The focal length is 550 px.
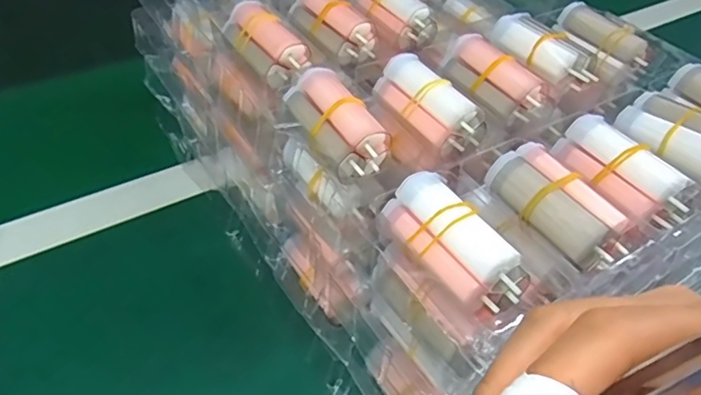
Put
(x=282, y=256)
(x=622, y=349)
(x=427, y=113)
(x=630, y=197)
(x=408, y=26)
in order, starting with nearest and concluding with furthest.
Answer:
(x=622, y=349) < (x=630, y=197) < (x=427, y=113) < (x=282, y=256) < (x=408, y=26)

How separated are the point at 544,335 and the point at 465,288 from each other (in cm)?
6.6

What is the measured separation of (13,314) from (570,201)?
1.085 feet

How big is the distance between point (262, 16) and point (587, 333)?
10.95 inches

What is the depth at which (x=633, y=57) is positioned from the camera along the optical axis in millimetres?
360

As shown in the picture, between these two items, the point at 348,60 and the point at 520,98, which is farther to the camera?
the point at 348,60

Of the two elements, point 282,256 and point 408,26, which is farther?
point 408,26

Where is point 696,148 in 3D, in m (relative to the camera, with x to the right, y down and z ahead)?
(0.178, -0.025, 0.281)

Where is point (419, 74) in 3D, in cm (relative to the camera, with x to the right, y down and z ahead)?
(3.9, -7.0, 31.2)

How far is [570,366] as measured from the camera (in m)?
0.135

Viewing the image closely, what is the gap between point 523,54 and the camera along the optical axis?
355 mm

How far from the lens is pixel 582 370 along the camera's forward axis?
13.5cm

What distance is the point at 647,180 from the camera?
264 millimetres

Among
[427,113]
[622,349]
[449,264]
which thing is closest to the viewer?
[622,349]

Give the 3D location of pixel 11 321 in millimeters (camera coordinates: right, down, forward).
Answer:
(-208, 76, 336)

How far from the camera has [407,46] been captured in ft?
1.267

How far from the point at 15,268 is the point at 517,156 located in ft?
1.075

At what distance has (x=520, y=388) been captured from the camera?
140 mm

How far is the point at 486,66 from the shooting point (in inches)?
12.94

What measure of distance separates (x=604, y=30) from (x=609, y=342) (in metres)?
0.296

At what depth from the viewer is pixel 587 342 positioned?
0.137 m

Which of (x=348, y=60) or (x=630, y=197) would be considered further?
(x=348, y=60)

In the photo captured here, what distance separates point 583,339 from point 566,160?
168mm
